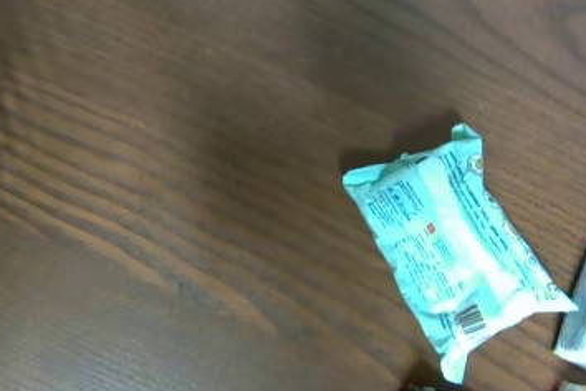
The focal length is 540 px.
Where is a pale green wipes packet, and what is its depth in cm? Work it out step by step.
Pixel: (474, 280)
Endpoints: (412, 155), (503, 328)
Size in the image = √((503 − 412)² + (328 − 155)²) = 195 px
Real size ≈ 9.9 cm
Distance from the camera = focal length × real size / size in the image = 540 × 9.9 / 195 = 27.4 cm
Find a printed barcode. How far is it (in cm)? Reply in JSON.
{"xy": [470, 317], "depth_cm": 27.2}
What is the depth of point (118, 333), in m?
0.288
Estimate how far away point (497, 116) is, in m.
0.326
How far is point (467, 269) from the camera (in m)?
0.274
